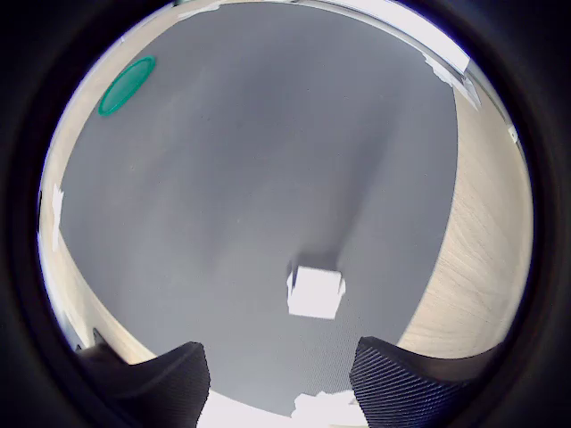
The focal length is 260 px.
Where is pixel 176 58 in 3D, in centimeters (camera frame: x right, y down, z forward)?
(-11.0, -16.0, 15.7)

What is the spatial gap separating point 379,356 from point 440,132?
17.4 centimetres

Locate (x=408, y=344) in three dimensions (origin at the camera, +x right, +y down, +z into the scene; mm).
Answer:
(84, 86, 131)

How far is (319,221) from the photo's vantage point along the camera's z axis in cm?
14.0

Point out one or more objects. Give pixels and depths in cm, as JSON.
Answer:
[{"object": "terminal", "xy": [317, 292], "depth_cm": 12.7}]

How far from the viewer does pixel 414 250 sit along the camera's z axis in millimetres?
139

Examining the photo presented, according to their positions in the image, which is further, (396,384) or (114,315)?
(114,315)

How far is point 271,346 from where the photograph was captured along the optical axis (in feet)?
0.430

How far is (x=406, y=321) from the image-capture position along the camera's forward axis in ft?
0.436

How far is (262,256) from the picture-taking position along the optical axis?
137 mm

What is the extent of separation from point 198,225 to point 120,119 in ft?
0.456

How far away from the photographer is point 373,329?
13.3cm

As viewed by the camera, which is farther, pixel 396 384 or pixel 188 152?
pixel 188 152

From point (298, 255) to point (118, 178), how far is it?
0.475 feet

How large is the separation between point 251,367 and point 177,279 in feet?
0.235

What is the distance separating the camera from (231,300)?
134 mm

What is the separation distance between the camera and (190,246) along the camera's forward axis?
0.137 metres

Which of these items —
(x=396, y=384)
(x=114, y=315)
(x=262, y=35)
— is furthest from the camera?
(x=262, y=35)
